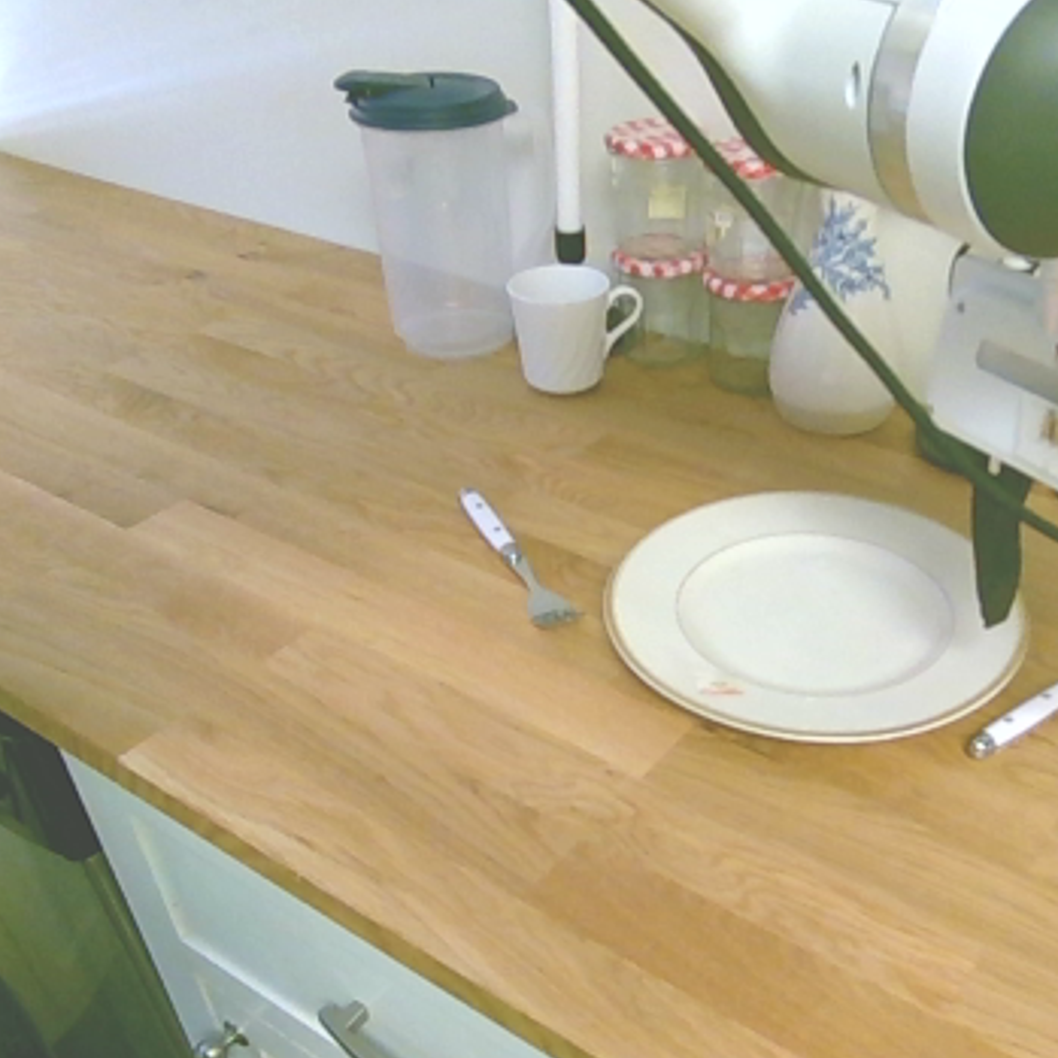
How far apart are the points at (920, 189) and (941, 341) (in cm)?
17.8
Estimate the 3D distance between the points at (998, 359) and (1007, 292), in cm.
3.0
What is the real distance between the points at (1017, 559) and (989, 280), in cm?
13.8
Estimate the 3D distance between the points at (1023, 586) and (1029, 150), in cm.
29.2
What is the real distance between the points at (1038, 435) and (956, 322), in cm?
6.5
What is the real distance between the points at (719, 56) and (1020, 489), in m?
0.242
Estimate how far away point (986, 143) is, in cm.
34.1
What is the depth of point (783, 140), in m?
0.429
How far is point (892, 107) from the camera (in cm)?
36.5
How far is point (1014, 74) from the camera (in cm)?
33.0
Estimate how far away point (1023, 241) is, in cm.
36.6
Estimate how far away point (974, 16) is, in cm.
33.6
